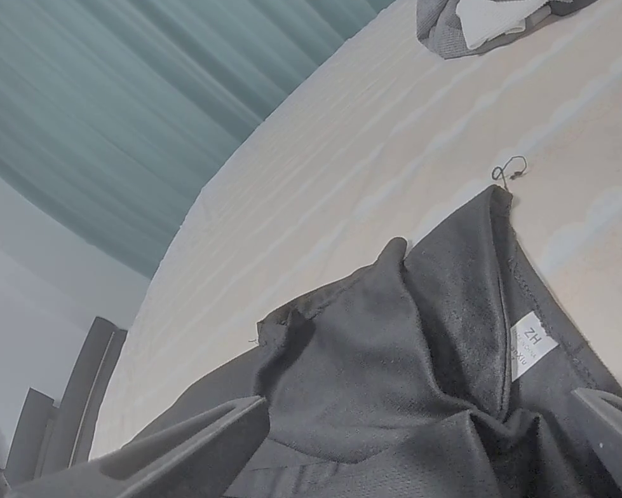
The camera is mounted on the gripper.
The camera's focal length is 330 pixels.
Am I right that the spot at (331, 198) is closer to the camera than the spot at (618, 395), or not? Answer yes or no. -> No.
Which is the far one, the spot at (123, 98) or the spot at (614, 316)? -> The spot at (123, 98).
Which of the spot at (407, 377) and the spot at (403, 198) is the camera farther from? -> The spot at (403, 198).
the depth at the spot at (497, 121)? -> 20.2cm.
